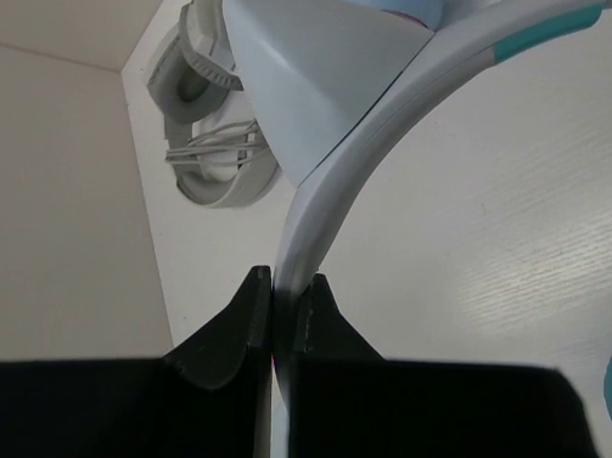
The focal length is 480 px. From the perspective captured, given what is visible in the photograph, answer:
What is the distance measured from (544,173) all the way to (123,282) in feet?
1.818

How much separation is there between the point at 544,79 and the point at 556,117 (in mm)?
27

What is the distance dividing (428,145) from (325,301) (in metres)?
0.290

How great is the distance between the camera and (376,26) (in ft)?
0.373

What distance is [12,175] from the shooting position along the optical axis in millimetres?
631

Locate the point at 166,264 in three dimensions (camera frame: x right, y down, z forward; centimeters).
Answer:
(-20.0, 5.1, 68.6)

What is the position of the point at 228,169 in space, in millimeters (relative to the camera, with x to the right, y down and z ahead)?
(-92, -71, 569)

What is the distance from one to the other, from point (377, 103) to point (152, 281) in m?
0.641

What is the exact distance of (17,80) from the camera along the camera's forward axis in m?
0.693

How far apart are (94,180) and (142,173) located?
0.074 m

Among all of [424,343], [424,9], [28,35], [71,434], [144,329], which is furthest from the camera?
[28,35]

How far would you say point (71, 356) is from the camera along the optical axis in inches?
22.84

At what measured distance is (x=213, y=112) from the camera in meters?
0.598

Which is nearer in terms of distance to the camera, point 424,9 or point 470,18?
point 470,18

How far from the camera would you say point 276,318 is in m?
0.115

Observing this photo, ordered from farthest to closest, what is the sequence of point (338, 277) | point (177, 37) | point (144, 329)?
1. point (144, 329)
2. point (177, 37)
3. point (338, 277)

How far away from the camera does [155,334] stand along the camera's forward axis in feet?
2.169

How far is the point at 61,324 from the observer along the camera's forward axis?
58.9cm

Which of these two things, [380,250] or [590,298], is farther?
[380,250]

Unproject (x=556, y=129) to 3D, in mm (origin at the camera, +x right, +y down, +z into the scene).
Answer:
(161, -64, 303)

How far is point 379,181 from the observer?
1.343 ft

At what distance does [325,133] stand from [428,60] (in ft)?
0.093

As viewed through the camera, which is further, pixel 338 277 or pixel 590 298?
pixel 338 277
